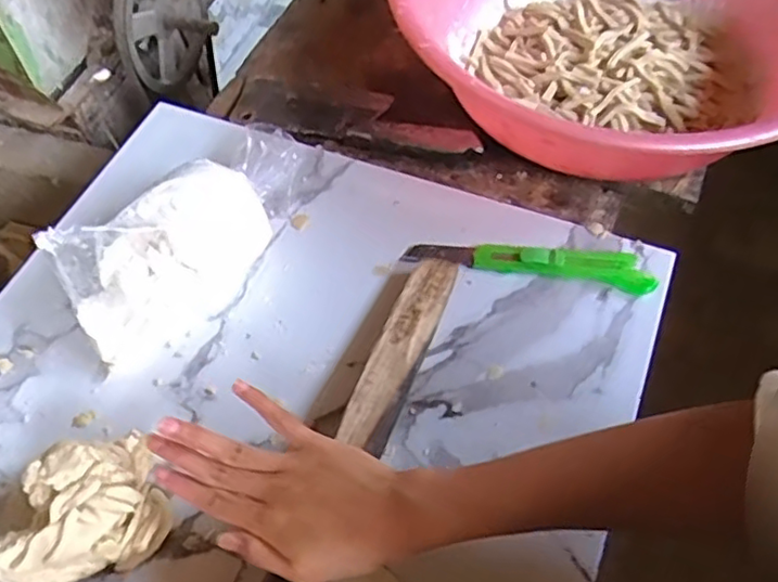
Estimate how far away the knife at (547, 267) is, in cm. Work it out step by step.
Opposite edges: (407, 249), (659, 286)
Physical span across the view ≈ 20.5 cm
Apparent span = √((659 − 407)² + (286 − 249)²) = 255 px
Focal length ≈ 670 px
Depth = focal length × physical span / apparent span = 670 × 20.5 / 255 = 53.9 cm
